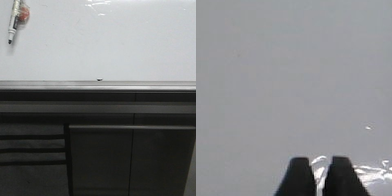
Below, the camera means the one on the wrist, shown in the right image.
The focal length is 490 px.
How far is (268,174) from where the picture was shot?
0.358 m

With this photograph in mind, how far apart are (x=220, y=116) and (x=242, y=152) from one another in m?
0.032

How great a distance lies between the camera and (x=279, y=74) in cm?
37.5

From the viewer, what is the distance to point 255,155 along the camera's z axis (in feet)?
1.183

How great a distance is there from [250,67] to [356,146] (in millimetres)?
99

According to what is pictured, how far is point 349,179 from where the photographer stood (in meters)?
0.102

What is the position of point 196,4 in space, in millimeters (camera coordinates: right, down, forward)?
(-79, -76, 395)

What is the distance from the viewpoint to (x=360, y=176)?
1.176 feet

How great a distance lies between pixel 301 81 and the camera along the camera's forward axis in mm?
374

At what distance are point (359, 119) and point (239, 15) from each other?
0.415ft

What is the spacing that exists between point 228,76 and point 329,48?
8.0cm

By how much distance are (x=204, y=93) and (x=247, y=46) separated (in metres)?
0.049

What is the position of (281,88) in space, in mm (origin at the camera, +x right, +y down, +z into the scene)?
(-9, -7, 373)

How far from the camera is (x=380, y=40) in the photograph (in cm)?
38.3

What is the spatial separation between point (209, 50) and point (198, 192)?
0.106 meters

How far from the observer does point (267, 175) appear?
35.8cm

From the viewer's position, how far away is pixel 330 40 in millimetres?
383

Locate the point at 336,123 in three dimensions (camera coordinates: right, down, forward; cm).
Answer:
(3.1, 1.9, 36.6)
